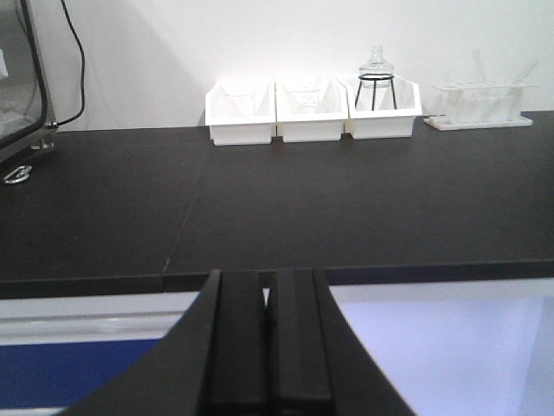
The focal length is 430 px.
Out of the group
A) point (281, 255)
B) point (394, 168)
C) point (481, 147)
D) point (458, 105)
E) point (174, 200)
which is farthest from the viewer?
point (458, 105)

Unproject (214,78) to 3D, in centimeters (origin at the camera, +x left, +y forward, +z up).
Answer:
(16.1, 109.8, 33.2)

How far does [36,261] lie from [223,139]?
0.50 metres

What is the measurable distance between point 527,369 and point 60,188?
2.621ft

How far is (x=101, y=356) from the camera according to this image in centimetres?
58.8

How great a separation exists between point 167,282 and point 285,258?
0.456 feet

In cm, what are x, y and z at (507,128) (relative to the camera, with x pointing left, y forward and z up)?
(-52.3, 99.9, 18.1)

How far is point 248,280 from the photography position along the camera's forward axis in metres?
0.11

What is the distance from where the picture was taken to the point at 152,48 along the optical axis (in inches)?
41.71

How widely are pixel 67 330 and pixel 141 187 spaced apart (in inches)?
10.48

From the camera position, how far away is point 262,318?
0.10m

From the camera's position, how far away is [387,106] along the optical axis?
1029 millimetres

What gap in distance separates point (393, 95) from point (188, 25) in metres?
0.52

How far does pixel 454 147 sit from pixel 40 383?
819mm

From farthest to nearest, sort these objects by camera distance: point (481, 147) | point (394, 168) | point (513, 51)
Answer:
point (513, 51) → point (481, 147) → point (394, 168)

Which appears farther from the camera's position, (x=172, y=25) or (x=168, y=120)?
(x=168, y=120)

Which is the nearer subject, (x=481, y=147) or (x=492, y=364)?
(x=492, y=364)

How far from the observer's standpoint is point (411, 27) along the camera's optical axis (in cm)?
106.5

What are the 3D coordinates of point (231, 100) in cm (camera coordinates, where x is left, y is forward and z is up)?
(11.2, 106.8, 26.8)

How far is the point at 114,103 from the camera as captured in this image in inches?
43.79

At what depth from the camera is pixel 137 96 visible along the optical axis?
3.637ft

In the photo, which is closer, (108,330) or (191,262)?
(191,262)

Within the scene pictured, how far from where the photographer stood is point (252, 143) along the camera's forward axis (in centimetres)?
95.8
